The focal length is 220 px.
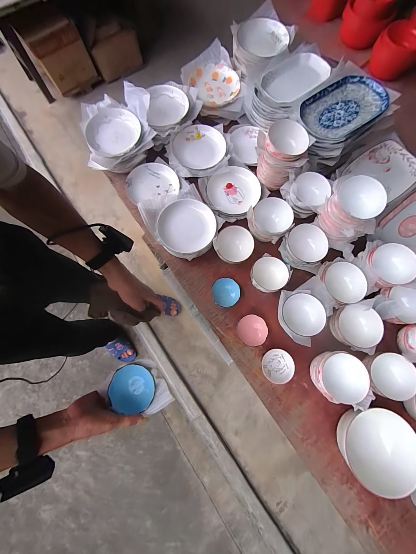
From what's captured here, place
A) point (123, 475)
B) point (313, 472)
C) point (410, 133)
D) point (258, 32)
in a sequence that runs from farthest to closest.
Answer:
point (410, 133) → point (123, 475) → point (258, 32) → point (313, 472)

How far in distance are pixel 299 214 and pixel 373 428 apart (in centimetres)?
68.4

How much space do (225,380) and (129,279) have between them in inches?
34.57

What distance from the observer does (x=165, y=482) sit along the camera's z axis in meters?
1.00

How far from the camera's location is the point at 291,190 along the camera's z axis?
29.21 inches

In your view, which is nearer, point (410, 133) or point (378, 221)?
point (378, 221)

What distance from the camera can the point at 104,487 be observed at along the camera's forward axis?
3.232ft

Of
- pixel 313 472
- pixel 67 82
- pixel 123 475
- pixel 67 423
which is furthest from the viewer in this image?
pixel 67 82

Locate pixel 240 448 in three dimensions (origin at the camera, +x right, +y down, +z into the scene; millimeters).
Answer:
(154, 815, 1040)

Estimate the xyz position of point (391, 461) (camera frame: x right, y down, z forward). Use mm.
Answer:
(473, 475, 562)

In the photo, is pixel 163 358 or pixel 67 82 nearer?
pixel 163 358

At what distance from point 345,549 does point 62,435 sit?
4.246ft

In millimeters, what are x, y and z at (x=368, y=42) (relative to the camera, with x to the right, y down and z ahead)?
(1239, -1821, 1692)

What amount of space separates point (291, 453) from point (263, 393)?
625 millimetres

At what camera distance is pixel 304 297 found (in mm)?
664

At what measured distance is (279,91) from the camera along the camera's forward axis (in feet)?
2.97

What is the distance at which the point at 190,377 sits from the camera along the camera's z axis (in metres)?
1.14

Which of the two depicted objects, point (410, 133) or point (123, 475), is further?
point (410, 133)

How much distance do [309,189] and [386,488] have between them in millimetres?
852

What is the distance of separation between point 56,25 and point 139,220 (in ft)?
4.83

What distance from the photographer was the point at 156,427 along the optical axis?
1.01 metres

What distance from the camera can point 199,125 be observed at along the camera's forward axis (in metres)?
0.85

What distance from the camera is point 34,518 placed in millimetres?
947
